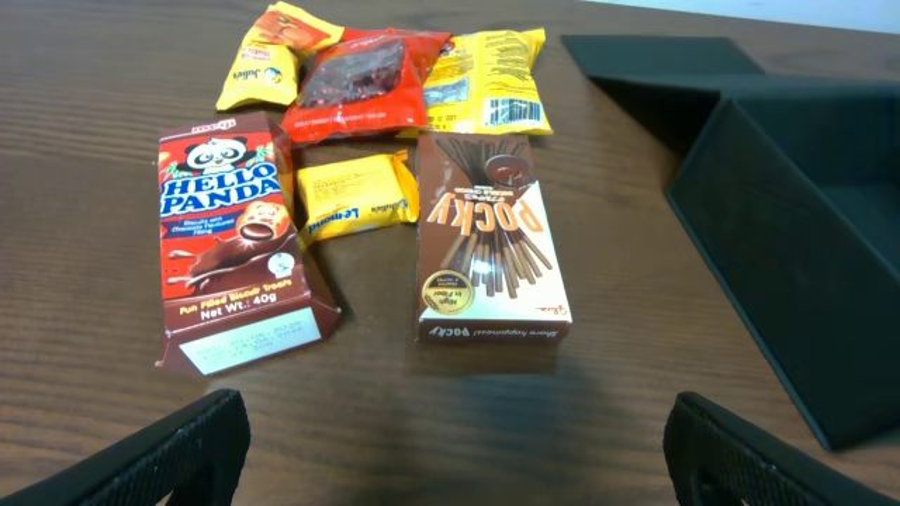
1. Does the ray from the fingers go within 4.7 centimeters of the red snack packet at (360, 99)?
No
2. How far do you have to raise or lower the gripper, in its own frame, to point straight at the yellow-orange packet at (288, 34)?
2.7 inches up
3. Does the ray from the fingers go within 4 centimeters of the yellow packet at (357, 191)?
No
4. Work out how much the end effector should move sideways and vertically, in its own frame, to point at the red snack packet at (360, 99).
2.5 inches left; 1.2 inches up
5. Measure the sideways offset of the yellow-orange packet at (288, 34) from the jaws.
5.2 inches left
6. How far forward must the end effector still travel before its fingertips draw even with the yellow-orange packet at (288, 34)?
13.1 inches
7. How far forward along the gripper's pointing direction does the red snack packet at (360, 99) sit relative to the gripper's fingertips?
9.9 inches
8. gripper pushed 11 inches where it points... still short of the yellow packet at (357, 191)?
No
